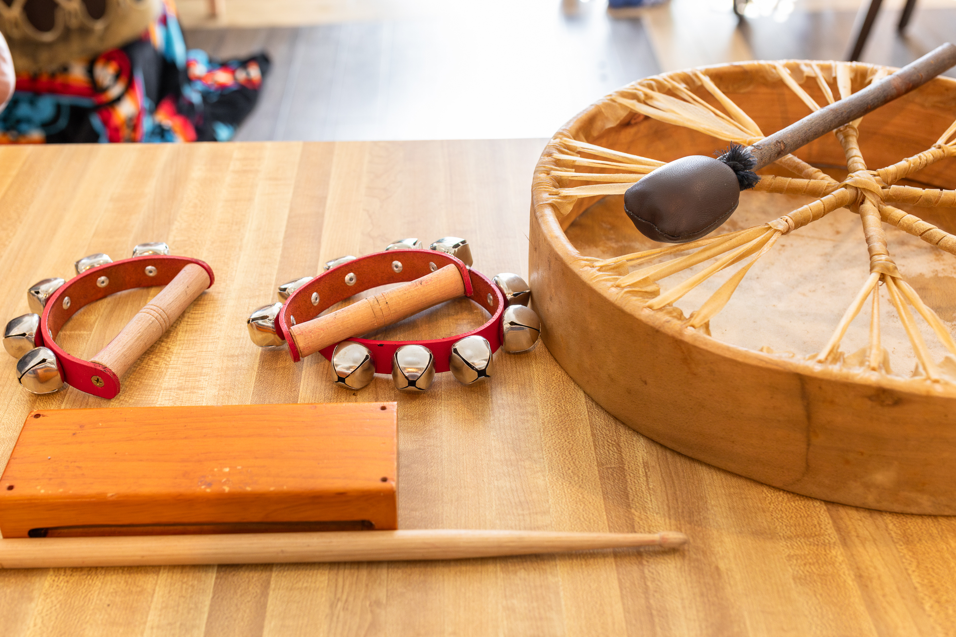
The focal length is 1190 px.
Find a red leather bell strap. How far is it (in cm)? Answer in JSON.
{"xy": [384, 276], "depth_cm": 75.7}
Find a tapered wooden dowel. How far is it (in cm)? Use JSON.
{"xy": [379, 309], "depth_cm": 70.1}
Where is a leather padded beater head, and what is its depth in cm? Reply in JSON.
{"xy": [684, 199], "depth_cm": 63.7}
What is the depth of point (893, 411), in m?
0.581
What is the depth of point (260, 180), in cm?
87.5
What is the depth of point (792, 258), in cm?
74.1
